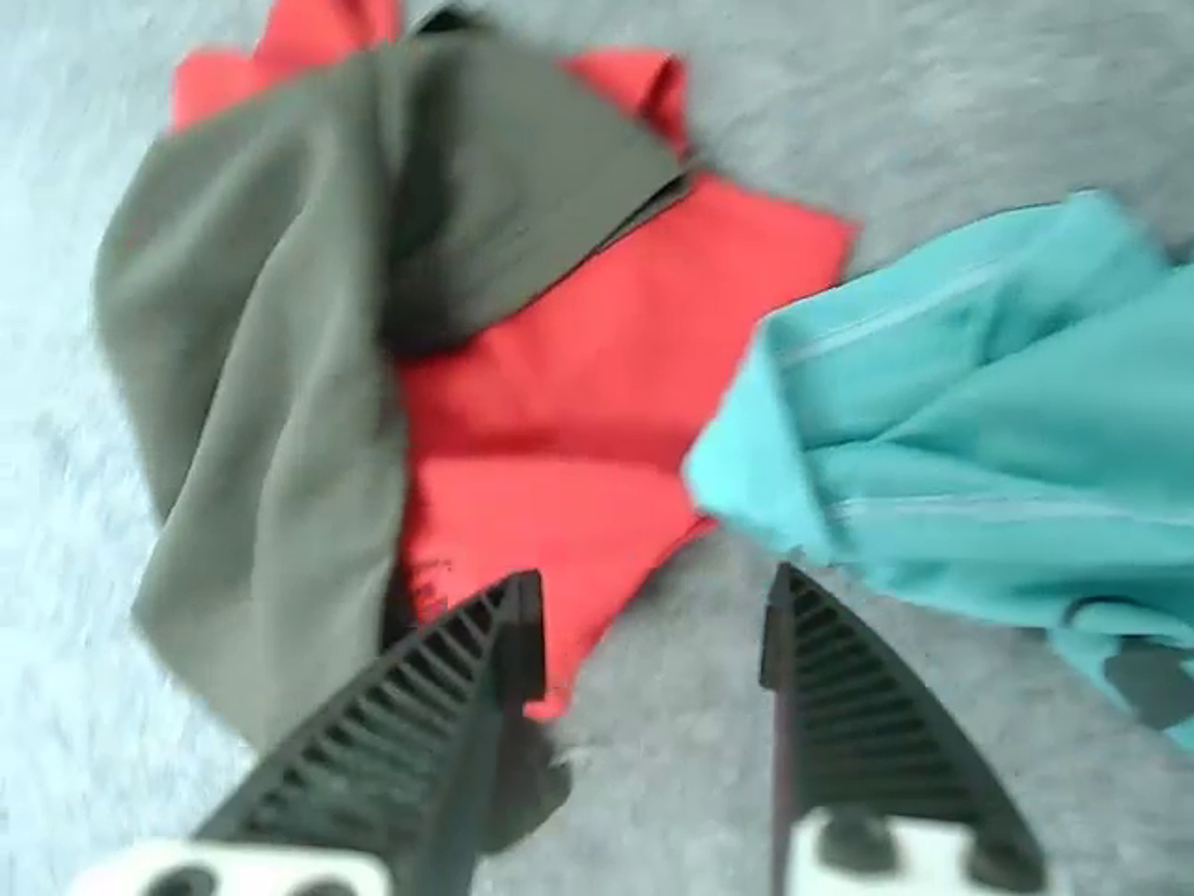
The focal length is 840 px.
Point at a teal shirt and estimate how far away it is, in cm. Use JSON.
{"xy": [959, 428], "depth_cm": 19.7}
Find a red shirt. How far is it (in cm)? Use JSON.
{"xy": [553, 428], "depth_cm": 23.9}
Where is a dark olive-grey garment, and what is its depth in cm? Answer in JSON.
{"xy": [407, 191], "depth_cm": 22.9}
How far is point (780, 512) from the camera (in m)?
0.193
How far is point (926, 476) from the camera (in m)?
0.197
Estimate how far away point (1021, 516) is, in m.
0.190
